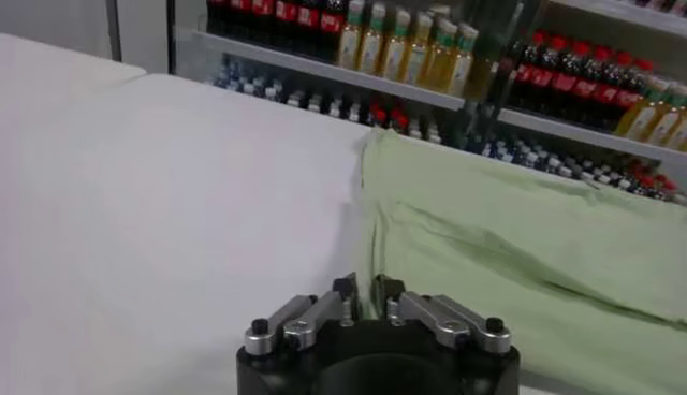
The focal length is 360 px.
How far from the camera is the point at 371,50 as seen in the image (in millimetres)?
866
